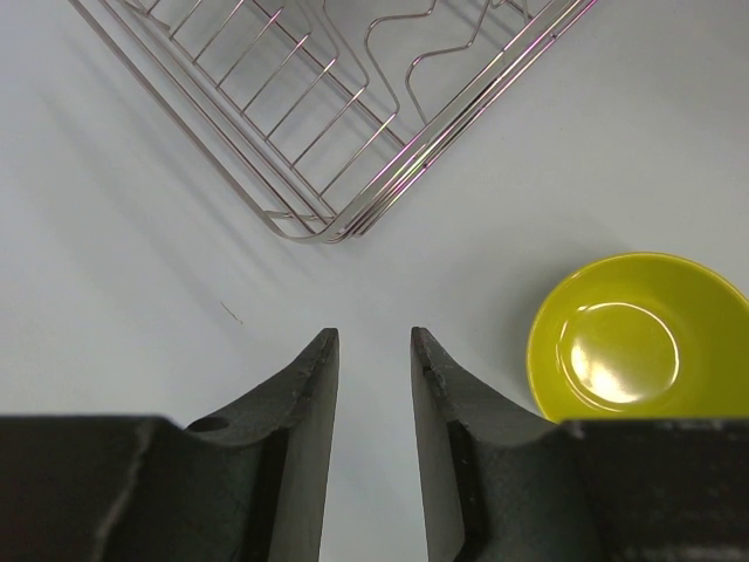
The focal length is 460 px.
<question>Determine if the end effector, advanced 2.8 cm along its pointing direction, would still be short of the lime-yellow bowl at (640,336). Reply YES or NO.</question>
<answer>YES.</answer>
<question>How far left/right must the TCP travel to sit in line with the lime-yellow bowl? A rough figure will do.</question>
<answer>From here, 16 cm to the right.</answer>
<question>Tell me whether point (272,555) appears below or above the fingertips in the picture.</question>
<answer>In the picture, point (272,555) is below the fingertips.</answer>
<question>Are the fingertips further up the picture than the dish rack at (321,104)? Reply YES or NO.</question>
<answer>NO.</answer>
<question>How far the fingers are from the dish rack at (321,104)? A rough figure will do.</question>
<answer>23 cm.</answer>
